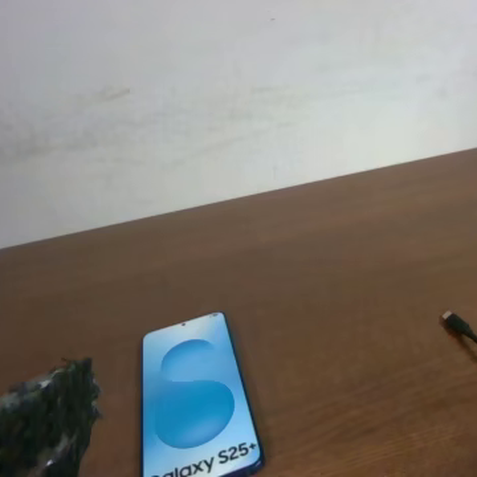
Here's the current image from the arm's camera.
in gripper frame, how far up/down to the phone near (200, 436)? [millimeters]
Down by 170 millimeters.

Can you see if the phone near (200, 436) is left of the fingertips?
Yes.

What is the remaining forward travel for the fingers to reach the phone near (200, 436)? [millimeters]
126 millimeters.

